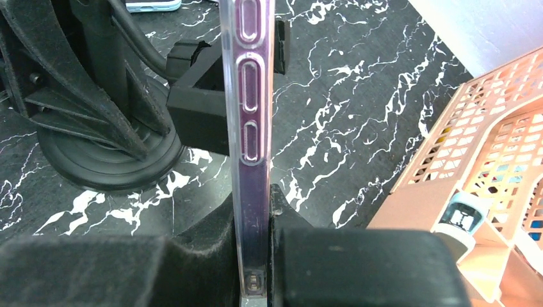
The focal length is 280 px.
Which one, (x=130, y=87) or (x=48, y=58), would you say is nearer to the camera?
(x=48, y=58)

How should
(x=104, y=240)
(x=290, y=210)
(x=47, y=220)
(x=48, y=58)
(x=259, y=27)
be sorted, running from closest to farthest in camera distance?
1. (x=104, y=240)
2. (x=259, y=27)
3. (x=290, y=210)
4. (x=48, y=58)
5. (x=47, y=220)

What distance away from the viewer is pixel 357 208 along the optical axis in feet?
1.042

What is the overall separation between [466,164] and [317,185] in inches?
5.83

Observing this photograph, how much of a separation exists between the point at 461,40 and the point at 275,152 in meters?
0.401

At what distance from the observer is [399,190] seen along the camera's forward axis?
0.330m

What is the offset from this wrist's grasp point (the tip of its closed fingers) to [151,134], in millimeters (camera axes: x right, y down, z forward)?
(-94, -36, 85)

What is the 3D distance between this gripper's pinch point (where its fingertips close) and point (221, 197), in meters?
0.125

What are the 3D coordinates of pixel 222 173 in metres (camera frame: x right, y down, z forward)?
(-0.048, 0.017, 0.272)

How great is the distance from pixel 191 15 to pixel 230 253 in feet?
0.976

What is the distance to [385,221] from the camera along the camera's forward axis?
29.8 centimetres

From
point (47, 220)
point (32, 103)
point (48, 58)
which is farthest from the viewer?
point (47, 220)

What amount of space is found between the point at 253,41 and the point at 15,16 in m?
0.133

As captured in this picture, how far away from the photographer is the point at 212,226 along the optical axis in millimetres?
86

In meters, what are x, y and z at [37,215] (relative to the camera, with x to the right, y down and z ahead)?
(-0.181, 0.046, 0.212)

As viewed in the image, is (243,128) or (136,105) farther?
(136,105)

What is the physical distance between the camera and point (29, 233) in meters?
0.208

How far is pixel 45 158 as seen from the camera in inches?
8.76

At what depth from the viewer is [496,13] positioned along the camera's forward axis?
1.350ft

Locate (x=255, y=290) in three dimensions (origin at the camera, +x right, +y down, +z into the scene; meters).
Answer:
(-0.006, 0.050, 0.103)

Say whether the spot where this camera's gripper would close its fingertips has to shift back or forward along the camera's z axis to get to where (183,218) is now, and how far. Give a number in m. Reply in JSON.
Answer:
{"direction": "forward", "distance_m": 0.100}

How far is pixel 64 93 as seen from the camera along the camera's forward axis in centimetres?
17.9

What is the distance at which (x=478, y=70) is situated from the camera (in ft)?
1.535

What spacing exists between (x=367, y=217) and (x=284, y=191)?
0.106 metres

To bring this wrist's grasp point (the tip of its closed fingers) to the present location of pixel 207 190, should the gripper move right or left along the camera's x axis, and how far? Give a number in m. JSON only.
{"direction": "left", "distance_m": 0.053}

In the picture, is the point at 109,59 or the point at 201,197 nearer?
the point at 109,59

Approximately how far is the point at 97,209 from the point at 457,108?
0.457 metres
